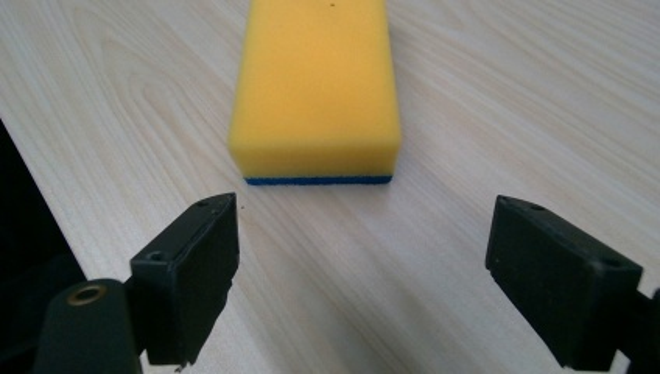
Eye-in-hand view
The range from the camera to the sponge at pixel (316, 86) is 14.5 cm.
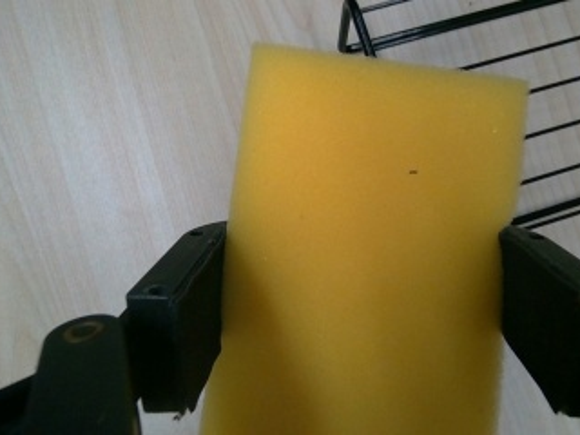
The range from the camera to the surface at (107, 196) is 19.0 cm.
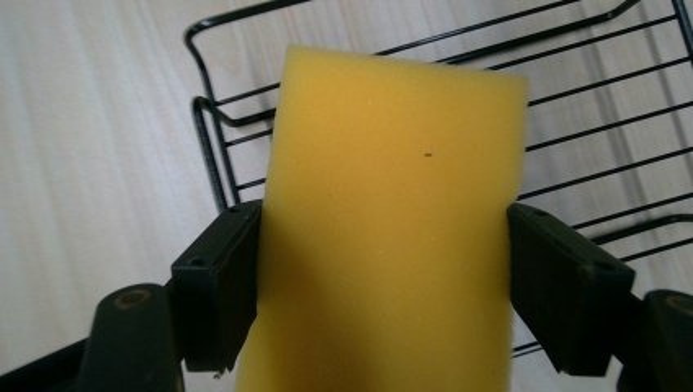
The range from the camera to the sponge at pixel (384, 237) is 7.8 cm.
